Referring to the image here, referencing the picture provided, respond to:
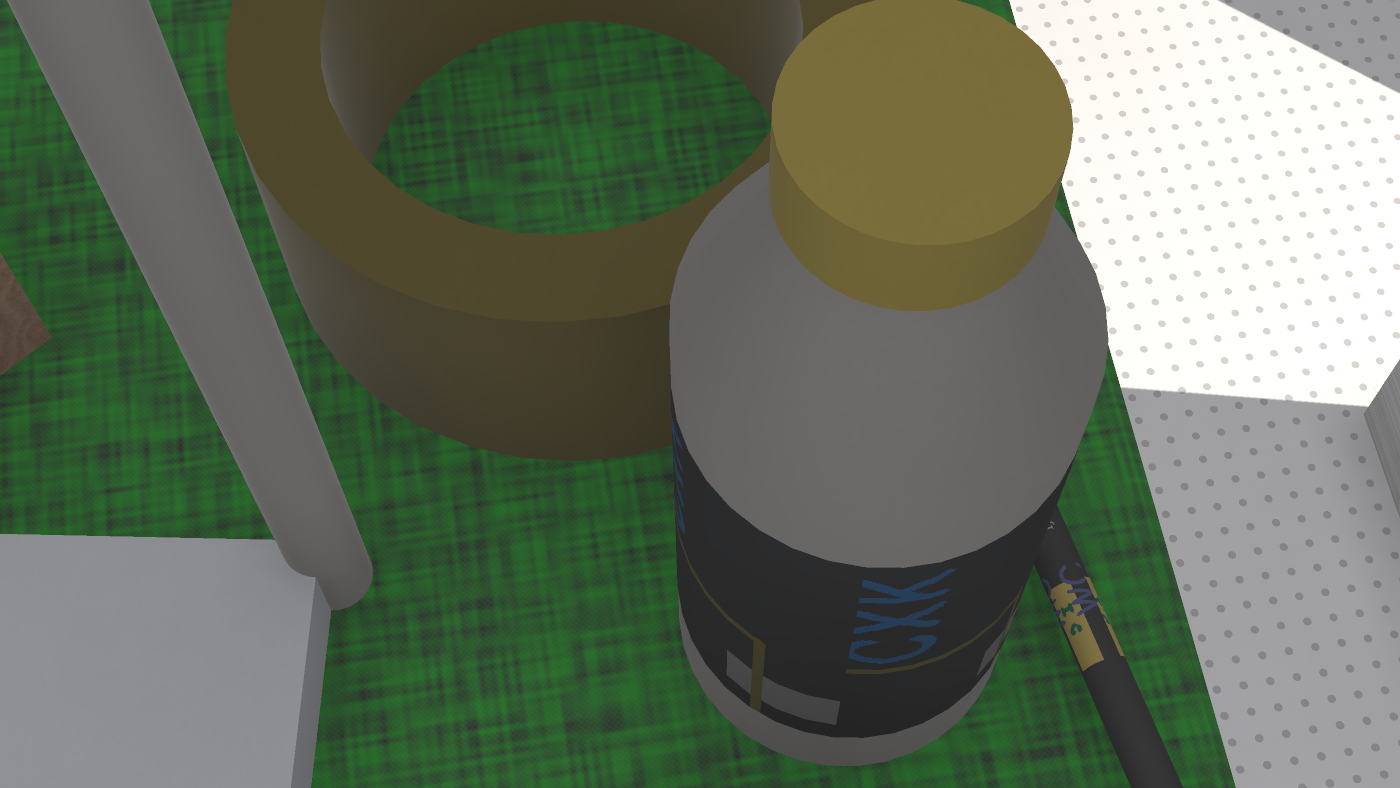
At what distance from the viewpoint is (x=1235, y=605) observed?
1065mm

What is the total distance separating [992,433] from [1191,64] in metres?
1.06

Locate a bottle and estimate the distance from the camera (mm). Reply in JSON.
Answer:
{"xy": [879, 382], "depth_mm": 214}

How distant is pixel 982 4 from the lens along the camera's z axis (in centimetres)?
37.8

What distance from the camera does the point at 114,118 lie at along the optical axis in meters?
0.20

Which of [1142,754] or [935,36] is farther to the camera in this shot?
[1142,754]

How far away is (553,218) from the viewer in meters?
0.36

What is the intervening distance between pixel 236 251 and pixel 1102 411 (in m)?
0.16

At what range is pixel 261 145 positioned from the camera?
1.006ft

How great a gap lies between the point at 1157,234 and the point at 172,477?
0.91 metres

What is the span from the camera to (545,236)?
0.30 m

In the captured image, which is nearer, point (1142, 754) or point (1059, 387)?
point (1059, 387)

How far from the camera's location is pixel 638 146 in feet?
1.19

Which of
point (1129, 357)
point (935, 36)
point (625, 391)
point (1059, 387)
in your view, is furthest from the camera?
point (1129, 357)

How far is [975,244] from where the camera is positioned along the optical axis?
0.639 ft

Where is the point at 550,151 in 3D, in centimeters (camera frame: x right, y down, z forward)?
(-2.7, -4.4, 36.3)

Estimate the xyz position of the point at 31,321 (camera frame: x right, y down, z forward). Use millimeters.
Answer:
(-113, -12, 339)

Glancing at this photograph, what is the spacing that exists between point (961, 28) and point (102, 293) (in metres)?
0.20
